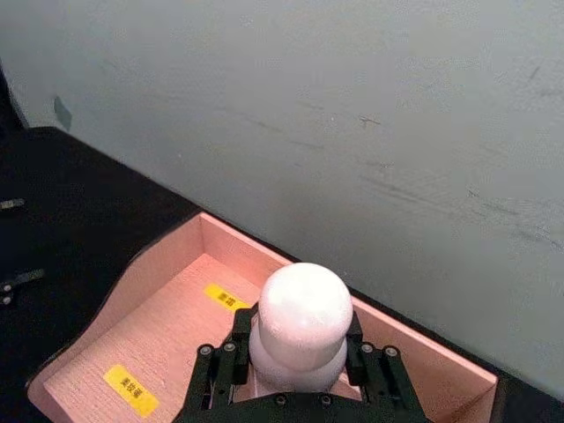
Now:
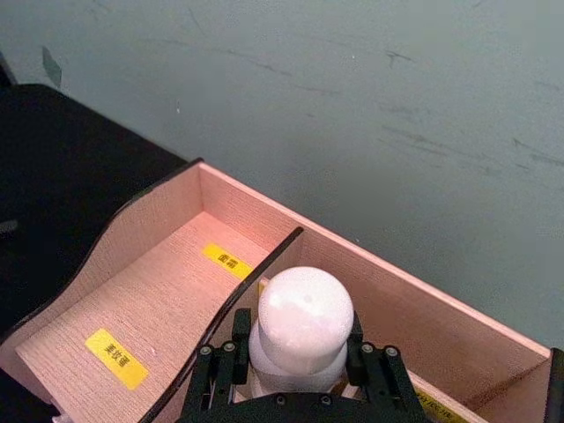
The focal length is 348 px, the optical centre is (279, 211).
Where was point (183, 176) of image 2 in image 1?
[187, 225]
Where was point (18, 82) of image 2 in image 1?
[30, 125]
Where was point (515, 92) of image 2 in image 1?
[466, 153]
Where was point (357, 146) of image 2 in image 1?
[340, 192]
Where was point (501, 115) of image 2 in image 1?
[458, 171]
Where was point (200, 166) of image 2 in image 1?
[201, 215]
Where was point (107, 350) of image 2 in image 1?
[122, 383]
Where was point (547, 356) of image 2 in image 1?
[493, 382]
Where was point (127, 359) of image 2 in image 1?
[140, 391]
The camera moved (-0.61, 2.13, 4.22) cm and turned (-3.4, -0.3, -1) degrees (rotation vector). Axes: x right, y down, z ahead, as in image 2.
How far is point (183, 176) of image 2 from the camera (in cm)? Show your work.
In image 1: (187, 225)
Lens distortion: small
Corrected for the turn = (187, 225) rotated by (3.4, 0.3, 1) degrees = (189, 203)
Parallax in y = 203 - 176 = 27 px
Pixels from centre = 203 - 211 = -8 px
Depth = (focal length * move down - pixels from centre * move ahead) / parallax = (348 * 2.13 - (-8) * 4.22) / 27 = (741.24 - (-33.76)) / 27 = 775 / 27 = 28.7 cm
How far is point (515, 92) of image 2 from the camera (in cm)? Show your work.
In image 1: (466, 153)
Lens distortion: small
Corrected for the turn = (466, 153) rotated by (3.4, 0.3, 1) degrees = (472, 135)
Parallax in x = 472 - 515 = -43 px
Pixels from centre = 472 - 279 = 193 px
Depth = (focal length * move right - pixels from centre * move ahead) / parallax = (348 * (-0.61) - 193 * 4.22) / (-43) = (-212.28 - 814.46) / (-43) = -1026.74 / (-43) = 23.9 cm
